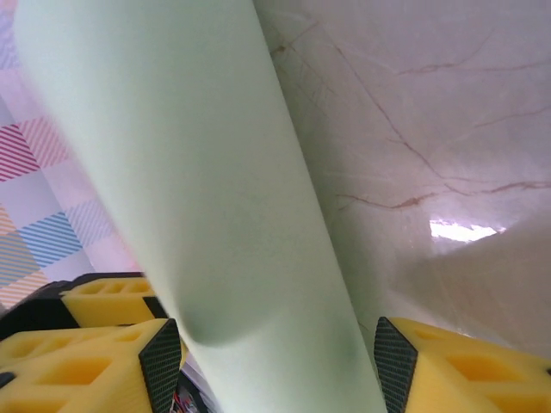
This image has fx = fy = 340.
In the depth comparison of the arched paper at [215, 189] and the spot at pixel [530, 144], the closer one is the spot at pixel [530, 144].
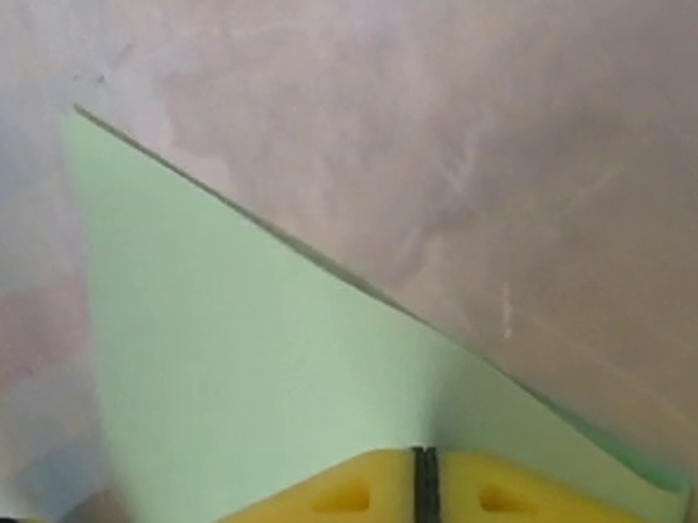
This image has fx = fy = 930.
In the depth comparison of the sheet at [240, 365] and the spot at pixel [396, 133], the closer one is the spot at pixel [396, 133].
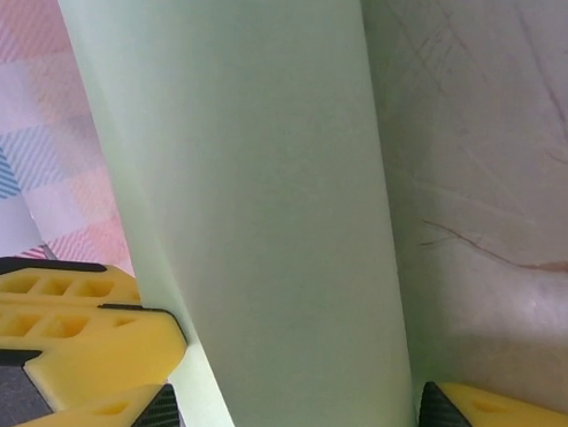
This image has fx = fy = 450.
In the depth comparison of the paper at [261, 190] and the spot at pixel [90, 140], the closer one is the paper at [261, 190].
